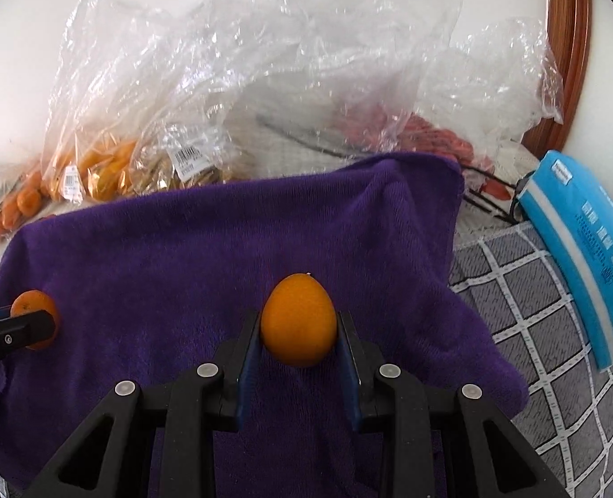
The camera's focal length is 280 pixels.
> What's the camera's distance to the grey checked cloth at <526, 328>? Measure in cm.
Looks like 12.1 cm.
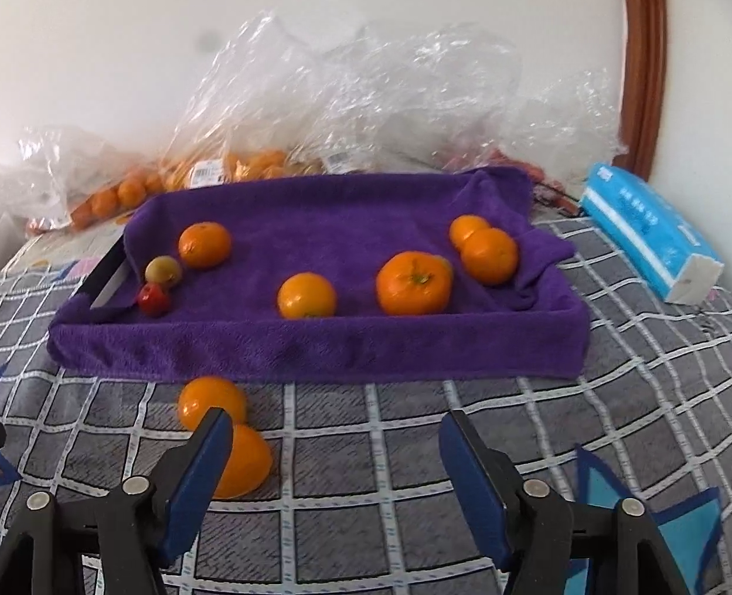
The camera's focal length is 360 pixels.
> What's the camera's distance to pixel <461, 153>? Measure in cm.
Looks like 35.8 cm.
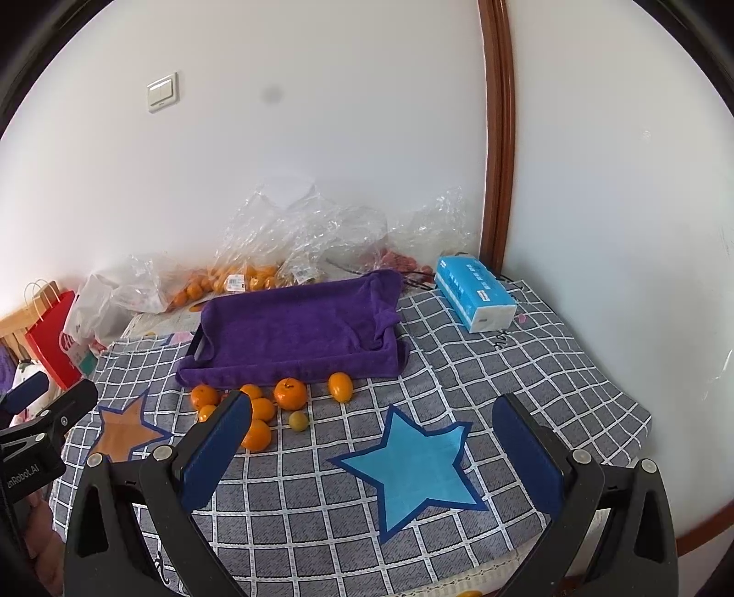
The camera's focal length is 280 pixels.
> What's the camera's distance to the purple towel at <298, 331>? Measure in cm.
Looks like 46.3 cm.
